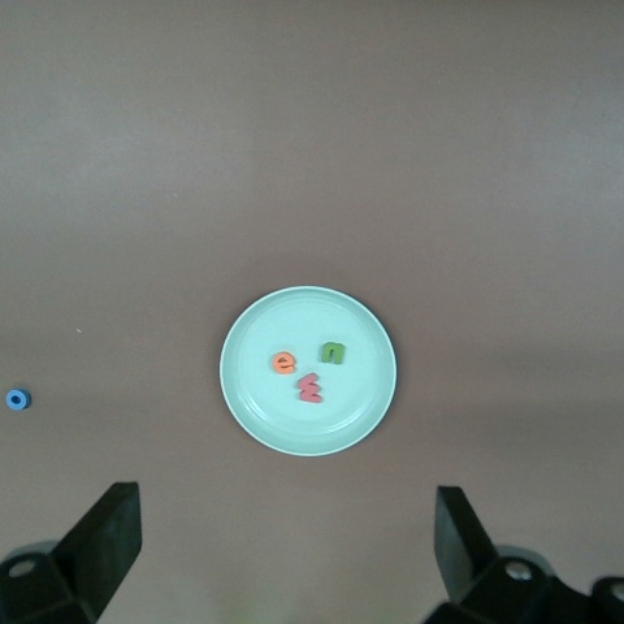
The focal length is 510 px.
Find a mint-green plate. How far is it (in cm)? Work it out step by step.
Location: (298, 319)
Endpoints: (220, 371), (395, 371)
Size in the image = 395 - 220 = 175 px
Physical size ≈ 19.7 cm
Depth = focal length · physical size / size in the image = 510 · 19.7 / 175 = 57.4 cm
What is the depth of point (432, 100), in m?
0.535
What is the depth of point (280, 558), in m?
0.631
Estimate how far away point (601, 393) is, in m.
0.584
